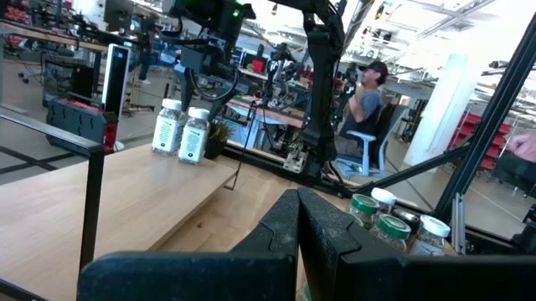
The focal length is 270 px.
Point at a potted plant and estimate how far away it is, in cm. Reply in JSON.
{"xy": [220, 132], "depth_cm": 71.4}
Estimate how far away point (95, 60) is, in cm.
316.2
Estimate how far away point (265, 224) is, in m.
0.072
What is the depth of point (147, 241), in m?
0.299
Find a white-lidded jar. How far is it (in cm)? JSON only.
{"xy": [434, 230], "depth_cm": 41.8}
